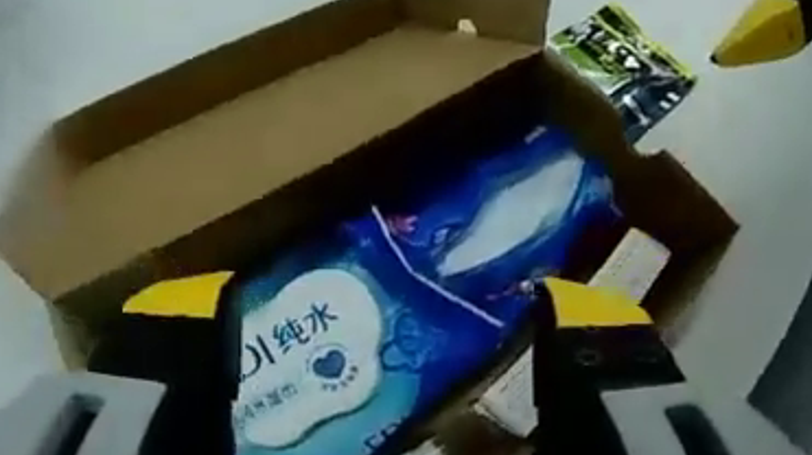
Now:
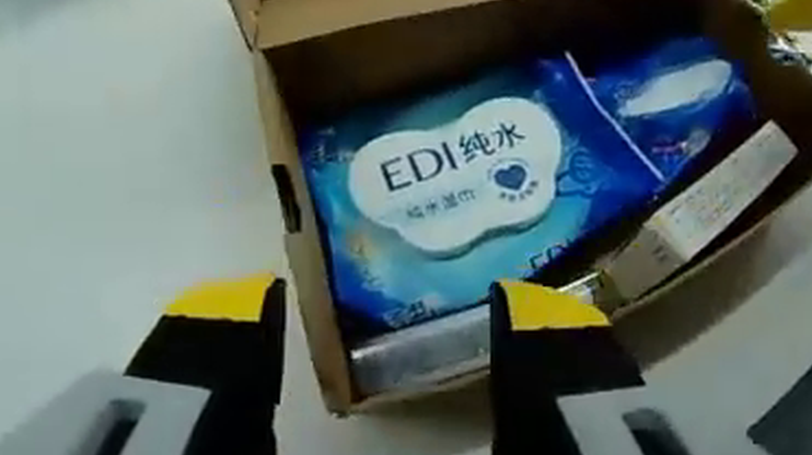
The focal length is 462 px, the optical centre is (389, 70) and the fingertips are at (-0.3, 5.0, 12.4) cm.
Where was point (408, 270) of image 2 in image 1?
out of view
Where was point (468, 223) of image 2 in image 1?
[297, 416]
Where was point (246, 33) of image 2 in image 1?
[36, 288]
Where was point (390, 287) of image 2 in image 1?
out of view
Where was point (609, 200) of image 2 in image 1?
[440, 369]
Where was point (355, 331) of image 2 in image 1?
out of view
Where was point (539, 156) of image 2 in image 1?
[357, 336]
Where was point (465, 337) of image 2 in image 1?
out of view
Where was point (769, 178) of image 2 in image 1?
[640, 292]
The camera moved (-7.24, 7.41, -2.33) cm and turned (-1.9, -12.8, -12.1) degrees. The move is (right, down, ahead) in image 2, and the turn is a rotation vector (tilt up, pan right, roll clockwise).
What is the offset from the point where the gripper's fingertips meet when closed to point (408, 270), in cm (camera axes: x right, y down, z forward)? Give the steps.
Match in image 1: out of view, so can't triangulate
Depth ≈ 19.4 cm
Right of the camera ≈ 0.8 cm
Down from the camera ≈ 9.0 cm
Offset = (right, down, depth) - fingertips = (0.8, 9.0, 19.4) - (-0.3, 5.0, 12.4) = (1.1, 4.0, 7.0) cm
If I closed now, would that point be between the fingertips? no
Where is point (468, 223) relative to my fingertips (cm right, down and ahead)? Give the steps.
Match in image 1: (297, 416)
Lens distortion: too large to triangulate
Depth ≈ 20.2 cm
Right of the camera ≈ 3.6 cm
Down from the camera ≈ 7.0 cm
Offset = (right, down, depth) - fingertips = (3.6, 7.0, 20.2) - (-0.3, 5.0, 12.4) = (3.9, 2.0, 7.8) cm
If I closed now, would that point be between the fingertips? no
